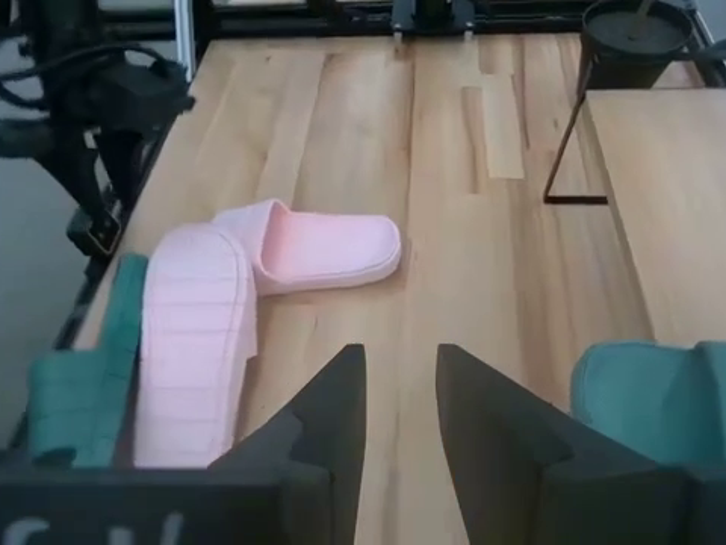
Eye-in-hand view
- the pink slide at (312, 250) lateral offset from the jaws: 61 millimeters left
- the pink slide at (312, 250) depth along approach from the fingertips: 387 millimeters
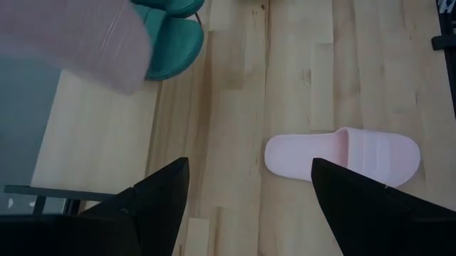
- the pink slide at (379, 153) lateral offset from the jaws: 227 millimeters right
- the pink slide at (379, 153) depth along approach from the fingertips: 234 millimeters
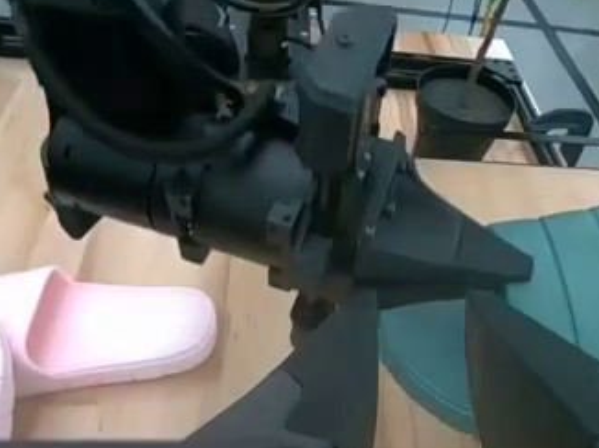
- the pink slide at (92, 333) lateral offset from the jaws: 235 millimeters left
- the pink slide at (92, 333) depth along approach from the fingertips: 315 millimeters
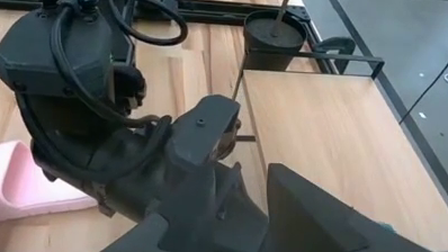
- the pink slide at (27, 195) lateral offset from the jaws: 240 millimeters left
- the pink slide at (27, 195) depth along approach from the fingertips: 293 millimeters
